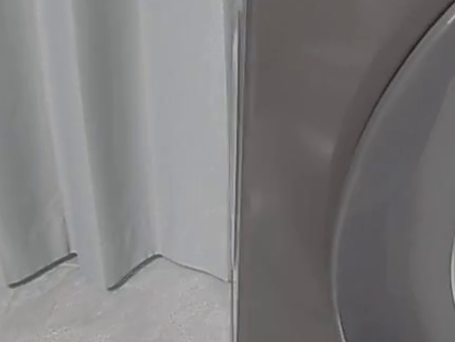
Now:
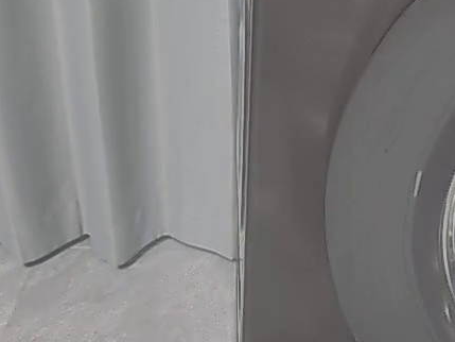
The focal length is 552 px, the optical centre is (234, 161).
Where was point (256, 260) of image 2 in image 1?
[249, 309]
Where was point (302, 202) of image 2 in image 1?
[303, 246]
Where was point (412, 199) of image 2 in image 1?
[429, 244]
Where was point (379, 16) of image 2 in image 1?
[395, 34]
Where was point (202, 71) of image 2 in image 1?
[194, 83]
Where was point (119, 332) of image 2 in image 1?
out of view
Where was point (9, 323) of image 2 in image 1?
out of view
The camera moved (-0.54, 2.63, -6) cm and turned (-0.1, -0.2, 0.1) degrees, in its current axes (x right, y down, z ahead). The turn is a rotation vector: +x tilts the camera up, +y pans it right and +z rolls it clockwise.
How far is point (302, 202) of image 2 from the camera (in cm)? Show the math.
Match in image 1: (303, 246)
Lens distortion: small
With the camera's turn undone = (303, 246) rotated by (0.1, 0.2, -0.1) degrees = (305, 245)
Disparity in y = 245 - 202 = 43 px
Pixels from centre = 245 - 161 = 84 px
Depth = (focal length × move down - pixels from centre × move ahead) / disparity = (552 × 2.63 - 84 × (-6)) / 43 = (1451.76 - (-504)) / 43 = 1955.76 / 43 = 45.5 cm
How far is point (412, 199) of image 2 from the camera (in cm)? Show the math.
Match in image 1: (429, 244)
Lens distortion: too large to triangulate
Estimated depth ≈ 41.9 cm
